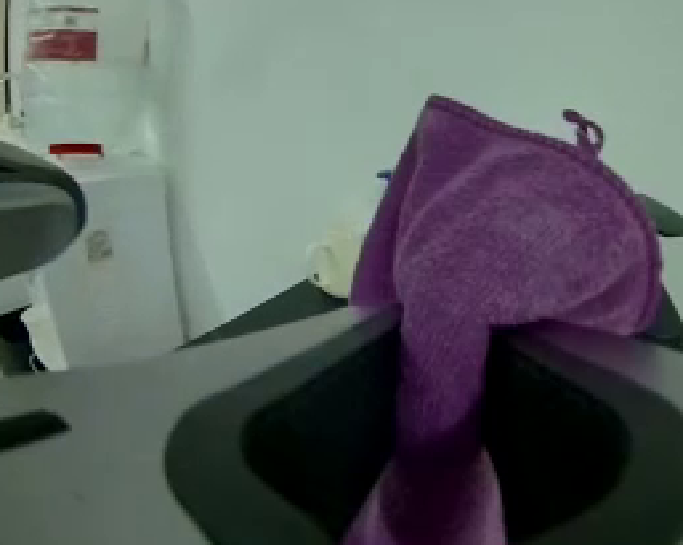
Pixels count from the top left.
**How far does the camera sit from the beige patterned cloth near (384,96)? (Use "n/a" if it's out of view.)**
n/a

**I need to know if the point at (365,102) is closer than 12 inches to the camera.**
no

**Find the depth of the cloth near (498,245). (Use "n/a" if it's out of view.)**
The cloth near (498,245) lies at roughly 3.6 inches from the camera.

